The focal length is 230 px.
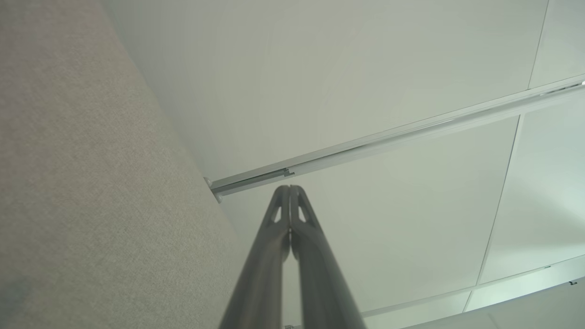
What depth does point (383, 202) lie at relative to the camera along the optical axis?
83.1 centimetres

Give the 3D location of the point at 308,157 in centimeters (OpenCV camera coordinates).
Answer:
(5.1, -2.2, 73.7)

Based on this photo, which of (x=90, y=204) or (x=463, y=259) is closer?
(x=90, y=204)

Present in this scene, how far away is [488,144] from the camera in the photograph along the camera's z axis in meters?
0.732

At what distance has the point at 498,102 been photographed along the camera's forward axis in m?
0.666

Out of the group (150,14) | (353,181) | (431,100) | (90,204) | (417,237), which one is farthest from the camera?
(417,237)

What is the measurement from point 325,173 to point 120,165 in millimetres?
613

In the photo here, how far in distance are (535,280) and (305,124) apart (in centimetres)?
156.7

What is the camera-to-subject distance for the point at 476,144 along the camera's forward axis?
730 mm

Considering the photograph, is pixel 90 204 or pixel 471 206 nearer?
pixel 90 204

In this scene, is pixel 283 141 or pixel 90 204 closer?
pixel 90 204

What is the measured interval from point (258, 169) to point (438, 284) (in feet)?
3.565

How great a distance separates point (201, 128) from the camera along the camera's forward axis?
2.107ft

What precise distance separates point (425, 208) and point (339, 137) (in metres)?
0.459

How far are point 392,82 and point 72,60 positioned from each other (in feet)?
2.149

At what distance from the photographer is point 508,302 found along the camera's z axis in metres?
1.182

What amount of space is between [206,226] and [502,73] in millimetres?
853

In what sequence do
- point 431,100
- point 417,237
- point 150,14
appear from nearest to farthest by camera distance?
point 150,14
point 431,100
point 417,237

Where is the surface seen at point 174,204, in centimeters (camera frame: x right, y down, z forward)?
(-14.1, 4.8, 27.3)

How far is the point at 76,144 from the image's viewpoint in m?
0.174

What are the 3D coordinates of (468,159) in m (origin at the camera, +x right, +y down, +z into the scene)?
(0.585, -0.018, 0.756)

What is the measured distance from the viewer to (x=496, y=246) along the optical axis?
3.266ft

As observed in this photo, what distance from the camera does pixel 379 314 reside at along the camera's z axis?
1205mm
